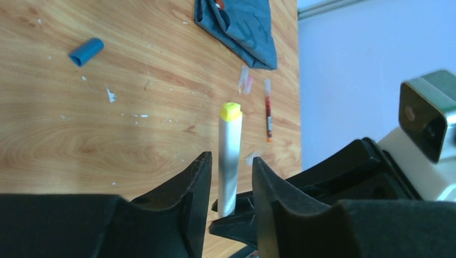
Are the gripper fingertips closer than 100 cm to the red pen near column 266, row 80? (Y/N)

Y.

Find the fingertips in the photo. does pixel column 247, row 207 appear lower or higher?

Lower.

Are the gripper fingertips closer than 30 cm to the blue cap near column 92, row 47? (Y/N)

Y.

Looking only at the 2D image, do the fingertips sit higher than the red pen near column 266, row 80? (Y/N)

N.

